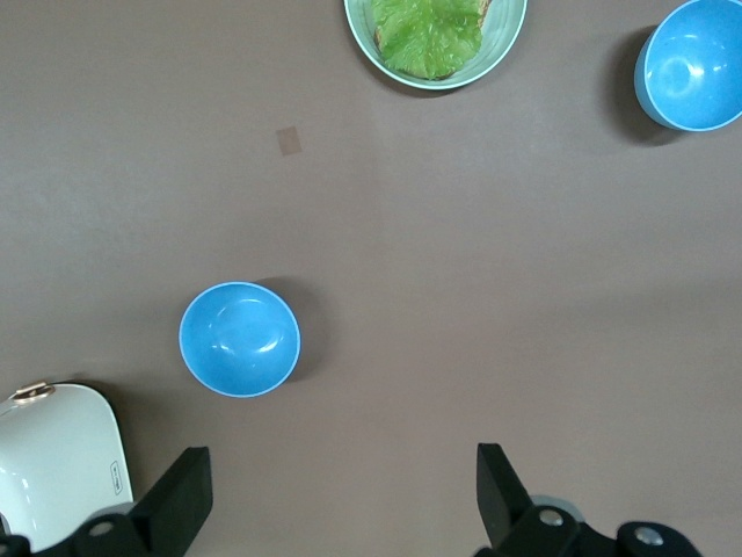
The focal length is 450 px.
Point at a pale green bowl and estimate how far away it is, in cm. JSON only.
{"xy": [511, 17], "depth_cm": 49.4}
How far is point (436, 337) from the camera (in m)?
0.569
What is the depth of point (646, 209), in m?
0.552
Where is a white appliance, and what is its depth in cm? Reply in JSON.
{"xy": [63, 461], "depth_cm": 46.4}
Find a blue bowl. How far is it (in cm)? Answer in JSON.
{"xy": [240, 339], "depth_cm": 54.8}
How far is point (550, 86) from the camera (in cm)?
52.3
